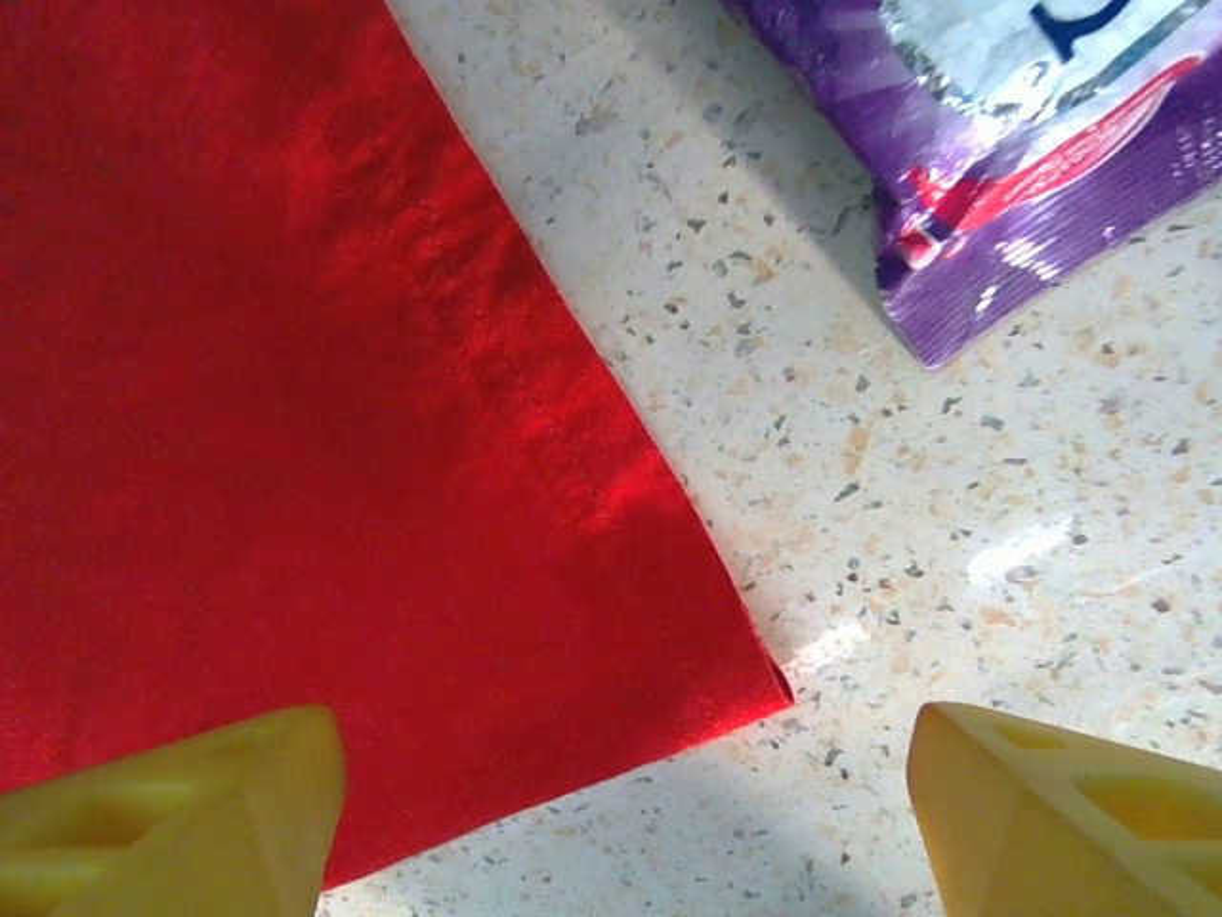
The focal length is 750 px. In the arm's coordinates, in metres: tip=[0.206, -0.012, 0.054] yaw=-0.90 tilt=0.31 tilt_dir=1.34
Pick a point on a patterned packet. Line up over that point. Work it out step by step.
Patterned packet: at (1024, 132)
Spot straight below the gripper: (671, 606)
Error right in the image ≈ 0.044 m
Error up in the image ≈ 0.072 m
Image right, in the arm's axes = (cos(yaw), sin(yaw)) = (cos(-0.90), sin(-0.90)) = (0.622, -0.783)
Image up, in the arm's axes = (-sin(yaw), cos(yaw)) = (0.783, 0.622)
Move = error right × image right + error up × image up = 0.044 × (0.622, -0.783) + 0.072 × (0.783, 0.622) = (0.084, 0.010) m
Target = tip + move = (0.206, -0.012) + (0.084, 0.010) = (0.290, -0.002) m
Distance to move = √(0.084² + 0.010²) = 0.085 m
Lined up before the move (within 0.02 m)? 0.085 ≥ 0.02, so no
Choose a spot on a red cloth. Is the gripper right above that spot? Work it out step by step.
Red cloth: at (325, 457)
Spot straight below the gripper: (671, 606)
Error right in the image ≈ -0.066 m
Error up in the image ≈ 0.026 m
Image right, in the arm's axes = (cos(yaw), sin(yaw)) = (cos(-0.90), sin(-0.90)) = (0.622, -0.783)
Image up, in the arm's axes = (-sin(yaw), cos(yaw)) = (0.783, 0.622)
Move = error right × image right + error up × image up = -0.066 × (0.622, -0.783) + 0.026 × (0.783, 0.622) = (-0.021, 0.068) m
Target = tip + move = (0.206, -0.012) + (-0.021, 0.068) = (0.185, 0.056) m
Distance to move = √((-0.021)² + 0.068²) = 0.071 m
Lined up (within 0.02 m)? 0.071 ≥ 0.02, so no
